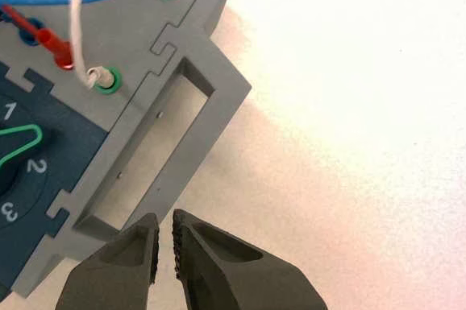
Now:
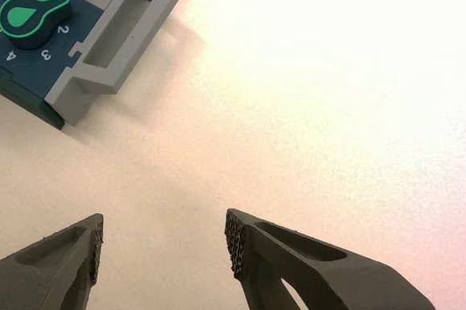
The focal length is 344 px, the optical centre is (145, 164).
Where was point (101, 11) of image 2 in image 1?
[104, 134]
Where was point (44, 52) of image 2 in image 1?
[6, 207]
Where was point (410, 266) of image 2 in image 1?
out of view
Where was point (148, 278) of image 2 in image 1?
out of view
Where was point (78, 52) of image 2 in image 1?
[64, 211]
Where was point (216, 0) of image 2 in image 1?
[289, 49]
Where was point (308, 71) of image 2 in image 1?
[423, 177]
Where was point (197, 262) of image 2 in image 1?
out of view
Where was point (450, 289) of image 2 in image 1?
out of view
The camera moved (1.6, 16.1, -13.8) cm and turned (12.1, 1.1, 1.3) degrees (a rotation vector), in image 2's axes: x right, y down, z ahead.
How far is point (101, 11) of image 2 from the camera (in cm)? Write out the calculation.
In image 1: (104, 134)
Lens distortion: small
Corrected for the turn = (104, 134) rotated by (-12.1, -1.1, -1.3) degrees = (97, 208)
Shift in y = 208 - 11 = 197 px
Pixels from centre = 208 - 164 = 44 px
Depth = (focal length * move down - pixels from centre * move ahead) / shift = (344 * 16.1 - 44 * (-13.8)) / 197 = (5538.4 - (-607.2)) / 197 = 6145.6 / 197 = 31.2 cm
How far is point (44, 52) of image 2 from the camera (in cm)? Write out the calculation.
In image 1: (6, 207)
Lens distortion: small
Corrected for the turn = (6, 207) rotated by (-12.1, -1.1, -1.3) degrees = (-7, 288)
Shift in y = 288 - 52 = 236 px
Pixels from centre = 288 - 164 = 124 px
Depth = (focal length * move down - pixels from centre * move ahead) / shift = (344 * 16.1 - 124 * (-13.8)) / 236 = (5538.4 - (-1711.2)) / 236 = 7249.6 / 236 = 30.7 cm
